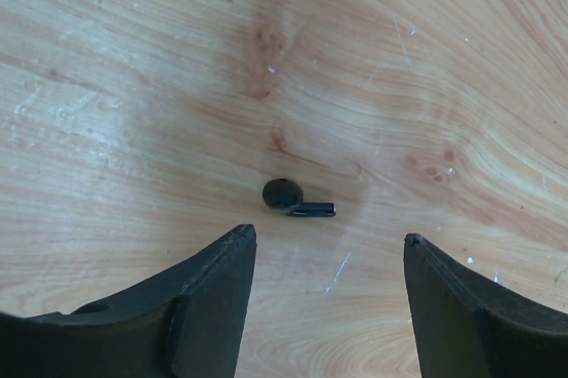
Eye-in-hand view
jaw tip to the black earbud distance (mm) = 25
